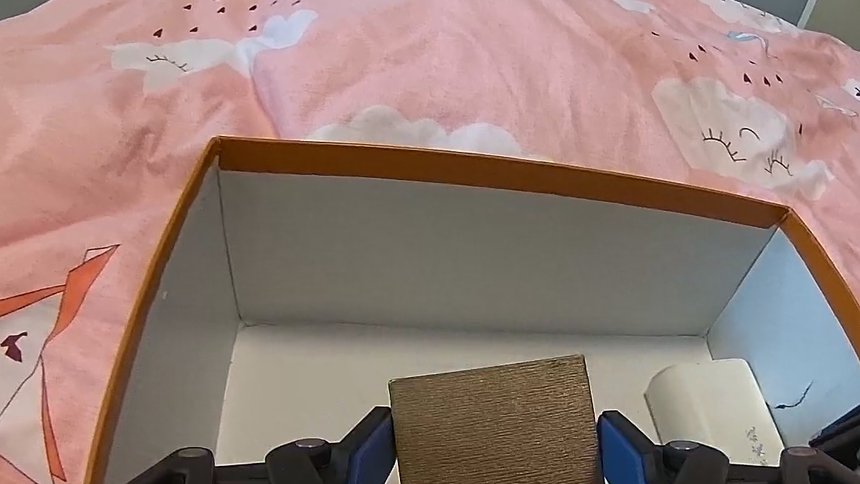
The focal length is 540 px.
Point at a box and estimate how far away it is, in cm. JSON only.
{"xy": [312, 274], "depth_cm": 26.0}
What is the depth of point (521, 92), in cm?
35.1
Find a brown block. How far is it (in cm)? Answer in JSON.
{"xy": [501, 480], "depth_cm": 13.5}
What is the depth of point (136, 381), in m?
0.12
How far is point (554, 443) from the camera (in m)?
0.14
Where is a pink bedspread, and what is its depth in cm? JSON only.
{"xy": [71, 117], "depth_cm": 25.8}
